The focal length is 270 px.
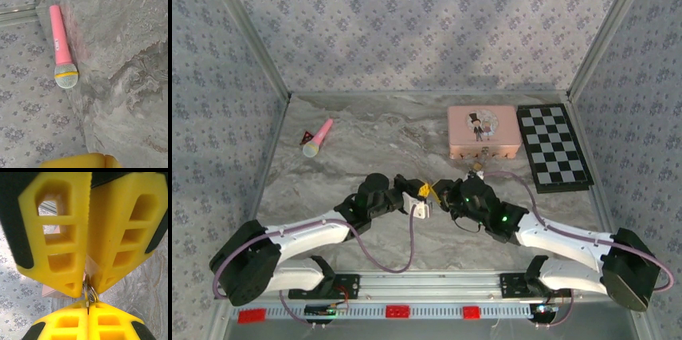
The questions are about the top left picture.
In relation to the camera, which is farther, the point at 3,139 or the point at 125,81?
the point at 3,139

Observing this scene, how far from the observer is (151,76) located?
1.101ft

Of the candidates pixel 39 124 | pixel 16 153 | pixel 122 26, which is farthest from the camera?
pixel 39 124

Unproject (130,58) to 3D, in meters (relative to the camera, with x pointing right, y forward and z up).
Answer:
(0.065, 0.375, 0.035)

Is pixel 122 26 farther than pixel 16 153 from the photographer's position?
No

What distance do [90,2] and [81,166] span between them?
0.384 metres

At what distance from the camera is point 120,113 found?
449 mm

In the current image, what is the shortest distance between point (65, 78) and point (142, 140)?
0.236 m

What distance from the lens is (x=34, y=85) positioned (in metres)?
0.781

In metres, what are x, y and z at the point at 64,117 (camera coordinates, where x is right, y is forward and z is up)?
(-0.055, 0.759, -0.095)

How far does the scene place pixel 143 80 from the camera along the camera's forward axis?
0.355 metres

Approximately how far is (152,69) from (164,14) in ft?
0.232

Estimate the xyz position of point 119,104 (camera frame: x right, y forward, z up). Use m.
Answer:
(0.059, 0.440, -0.034)

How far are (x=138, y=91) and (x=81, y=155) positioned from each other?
272 mm

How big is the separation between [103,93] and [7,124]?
1.121 ft

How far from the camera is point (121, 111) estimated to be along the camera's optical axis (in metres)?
0.441

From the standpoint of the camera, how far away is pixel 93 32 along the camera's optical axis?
1.529 feet

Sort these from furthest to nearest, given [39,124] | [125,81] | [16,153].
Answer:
[39,124], [16,153], [125,81]

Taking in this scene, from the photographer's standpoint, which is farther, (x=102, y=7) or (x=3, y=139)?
(x=3, y=139)

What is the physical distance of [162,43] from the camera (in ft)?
0.987

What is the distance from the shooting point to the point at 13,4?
826 mm

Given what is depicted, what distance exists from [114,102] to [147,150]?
102 mm

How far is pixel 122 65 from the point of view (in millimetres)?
402
